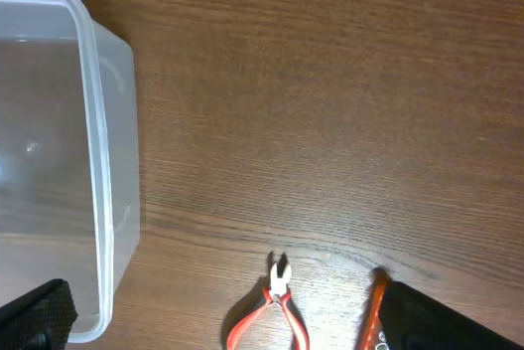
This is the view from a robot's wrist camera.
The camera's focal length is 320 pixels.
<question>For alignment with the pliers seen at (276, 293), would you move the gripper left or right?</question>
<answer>Right</answer>
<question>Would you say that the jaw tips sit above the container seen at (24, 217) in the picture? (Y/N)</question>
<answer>N</answer>
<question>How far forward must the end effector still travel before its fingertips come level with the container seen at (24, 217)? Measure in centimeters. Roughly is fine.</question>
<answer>16 cm</answer>
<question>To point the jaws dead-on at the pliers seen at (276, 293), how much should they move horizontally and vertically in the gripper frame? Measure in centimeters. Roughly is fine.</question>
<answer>Right by 4 cm; down by 13 cm</answer>
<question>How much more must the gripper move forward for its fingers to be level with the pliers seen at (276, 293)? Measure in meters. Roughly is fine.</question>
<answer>0.14 m</answer>
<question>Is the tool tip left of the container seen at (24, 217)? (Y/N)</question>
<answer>N</answer>
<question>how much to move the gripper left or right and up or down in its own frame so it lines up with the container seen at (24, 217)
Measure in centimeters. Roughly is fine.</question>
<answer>Left by 17 cm; down by 7 cm</answer>
